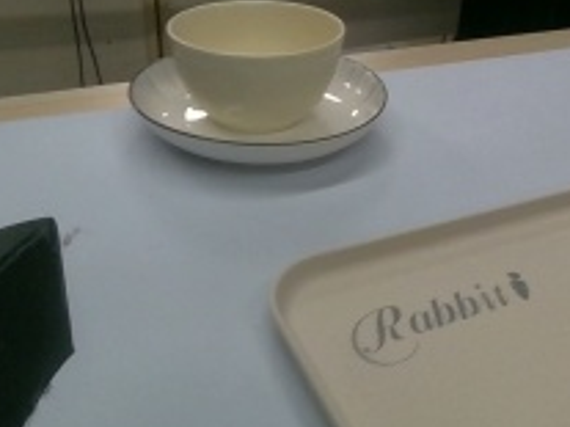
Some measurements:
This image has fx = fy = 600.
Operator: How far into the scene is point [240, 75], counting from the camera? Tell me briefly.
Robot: 35.9 centimeters.
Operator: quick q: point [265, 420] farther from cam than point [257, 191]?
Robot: no
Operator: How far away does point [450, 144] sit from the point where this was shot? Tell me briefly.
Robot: Roughly 42.0 centimeters.
